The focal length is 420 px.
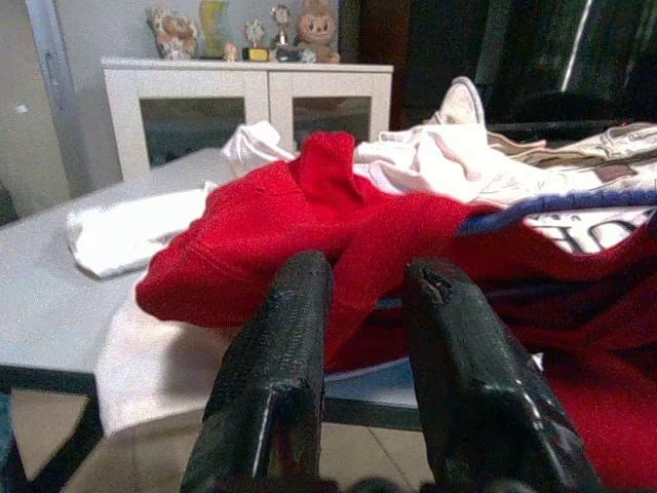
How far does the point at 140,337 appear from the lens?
21.7 centimetres

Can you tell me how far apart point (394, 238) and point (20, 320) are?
0.26 m

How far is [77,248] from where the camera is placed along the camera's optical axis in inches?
12.64

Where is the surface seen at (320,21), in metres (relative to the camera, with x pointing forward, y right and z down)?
(1.350, -0.032, -0.725)

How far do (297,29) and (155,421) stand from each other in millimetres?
1423

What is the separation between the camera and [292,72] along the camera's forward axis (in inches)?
42.47

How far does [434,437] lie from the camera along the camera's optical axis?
0.228 feet

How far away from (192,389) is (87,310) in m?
0.12

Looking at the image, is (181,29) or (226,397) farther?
(181,29)

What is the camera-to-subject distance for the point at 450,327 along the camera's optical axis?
0.07 metres

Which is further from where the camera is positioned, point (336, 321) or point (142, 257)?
point (142, 257)

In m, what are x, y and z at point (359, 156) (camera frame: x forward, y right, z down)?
(0.408, 0.028, -0.086)

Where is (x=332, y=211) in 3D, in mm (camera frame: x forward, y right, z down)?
(286, 1, -23)

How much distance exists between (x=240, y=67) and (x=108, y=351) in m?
0.95

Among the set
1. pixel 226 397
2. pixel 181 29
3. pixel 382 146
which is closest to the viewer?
pixel 226 397

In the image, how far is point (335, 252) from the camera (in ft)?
0.37

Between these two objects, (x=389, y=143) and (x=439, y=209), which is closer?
(x=439, y=209)

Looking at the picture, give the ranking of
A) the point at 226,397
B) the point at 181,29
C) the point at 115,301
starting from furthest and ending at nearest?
the point at 181,29, the point at 115,301, the point at 226,397

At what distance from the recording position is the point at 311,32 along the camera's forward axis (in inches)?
53.40

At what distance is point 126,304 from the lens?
9.77 inches

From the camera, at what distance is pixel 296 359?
0.06 m

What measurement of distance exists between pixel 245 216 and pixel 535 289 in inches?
4.06

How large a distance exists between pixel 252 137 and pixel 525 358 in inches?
14.30
